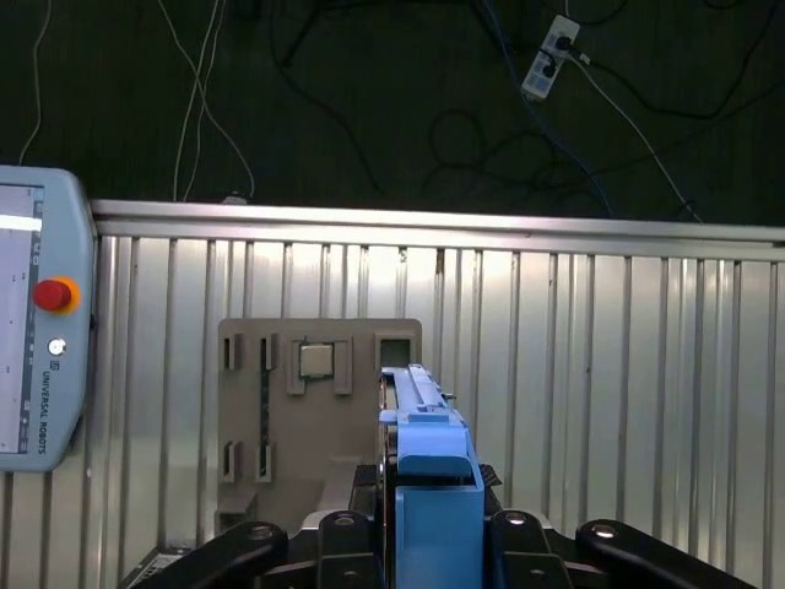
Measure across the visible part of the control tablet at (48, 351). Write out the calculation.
Actual size ≈ 29.4 cm
Opposite edges: (48, 168), (48, 470)
Size in the image = 470 - 168 = 302 px
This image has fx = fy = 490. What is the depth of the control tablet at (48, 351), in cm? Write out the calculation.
Distance = focal length × actual size / size in the image = 490 × 29.4 / 302 = 47.7 cm
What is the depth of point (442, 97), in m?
1.346
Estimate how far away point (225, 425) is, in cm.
49.6
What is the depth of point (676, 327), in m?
0.517
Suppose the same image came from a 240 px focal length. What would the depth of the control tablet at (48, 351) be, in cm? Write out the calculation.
Distance = focal length × actual size / size in the image = 240 × 29.4 / 302 = 23.4 cm
